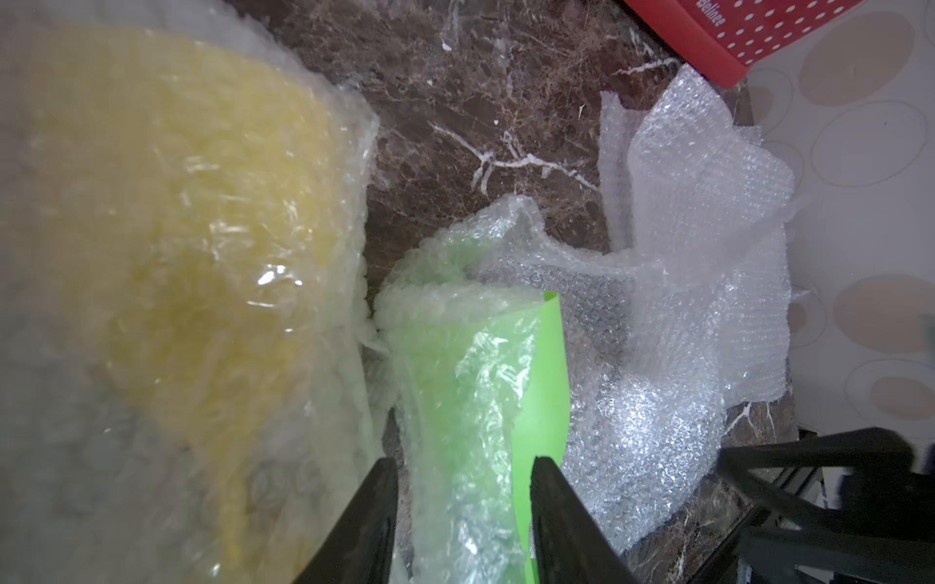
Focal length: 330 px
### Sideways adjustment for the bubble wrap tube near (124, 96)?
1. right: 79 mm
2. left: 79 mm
2

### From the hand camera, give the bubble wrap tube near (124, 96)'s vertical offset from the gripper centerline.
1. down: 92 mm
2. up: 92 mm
2

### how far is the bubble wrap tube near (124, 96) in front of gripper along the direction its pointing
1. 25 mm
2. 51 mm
1

